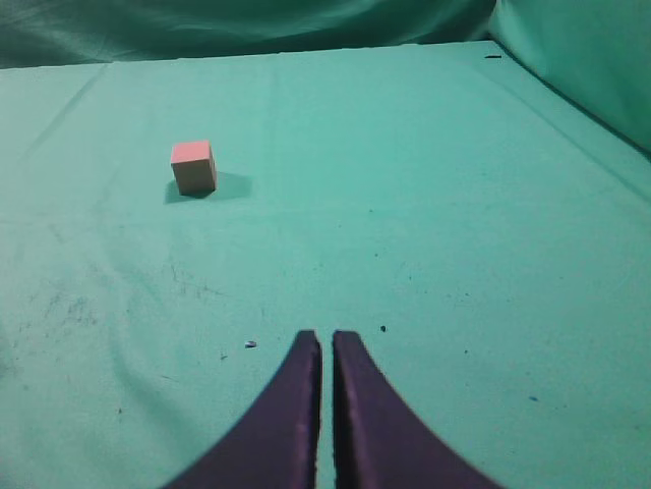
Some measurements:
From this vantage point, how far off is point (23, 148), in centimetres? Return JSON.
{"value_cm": 51.3}
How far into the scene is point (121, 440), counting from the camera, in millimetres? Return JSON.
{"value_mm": 246}
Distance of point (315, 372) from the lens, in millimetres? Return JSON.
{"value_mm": 95}
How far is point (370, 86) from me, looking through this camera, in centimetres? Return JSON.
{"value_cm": 58.8}
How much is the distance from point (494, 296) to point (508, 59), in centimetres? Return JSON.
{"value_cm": 42.2}
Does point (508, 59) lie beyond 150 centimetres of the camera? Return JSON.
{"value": false}
